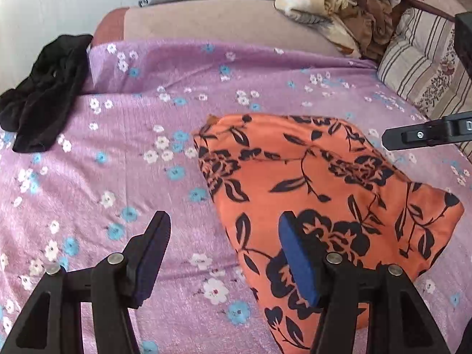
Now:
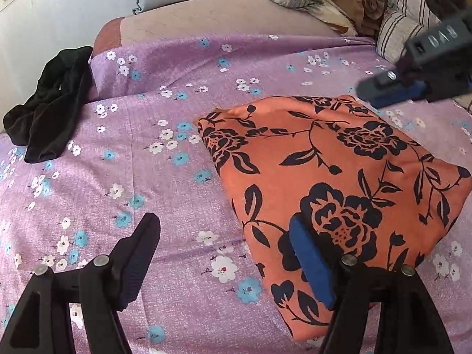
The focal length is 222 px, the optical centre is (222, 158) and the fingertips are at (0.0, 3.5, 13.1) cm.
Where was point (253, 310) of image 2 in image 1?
[241, 331]
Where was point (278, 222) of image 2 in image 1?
[266, 249]
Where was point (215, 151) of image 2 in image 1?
[209, 176]
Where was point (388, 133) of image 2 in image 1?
[377, 164]
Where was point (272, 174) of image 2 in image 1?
[262, 201]
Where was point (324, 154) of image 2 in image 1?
[314, 182]
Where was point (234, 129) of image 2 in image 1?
[227, 149]
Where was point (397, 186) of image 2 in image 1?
[381, 221]
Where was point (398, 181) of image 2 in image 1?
[382, 217]
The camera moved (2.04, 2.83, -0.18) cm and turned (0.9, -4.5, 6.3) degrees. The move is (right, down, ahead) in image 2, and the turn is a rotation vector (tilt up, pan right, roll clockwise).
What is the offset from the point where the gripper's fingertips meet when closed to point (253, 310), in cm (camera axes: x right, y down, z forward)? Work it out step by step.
In image 1: (241, 331)
Lens distortion: too large to triangulate
Depth by eye ≈ 14.8 cm
Right of the camera ≈ 2.5 cm
Down from the camera ≈ 12.3 cm
From the fingertips = (right, down, depth) − fingertips = (2.5, 12.3, 14.8) − (0.0, 3.5, 13.1) = (2.5, 8.8, 1.7) cm
Between the fingers? no
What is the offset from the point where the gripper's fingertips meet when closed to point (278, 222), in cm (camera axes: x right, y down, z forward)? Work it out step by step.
In image 1: (266, 249)
Lens distortion: too large to triangulate
Depth by eye ≈ 14.9 cm
Right of the camera ≈ 3.9 cm
Down from the camera ≈ 4.5 cm
From the fingertips = (right, down, depth) − fingertips = (3.9, 4.5, 14.9) − (0.0, 3.5, 13.1) = (3.9, 1.0, 1.8) cm
Between the fingers? maybe
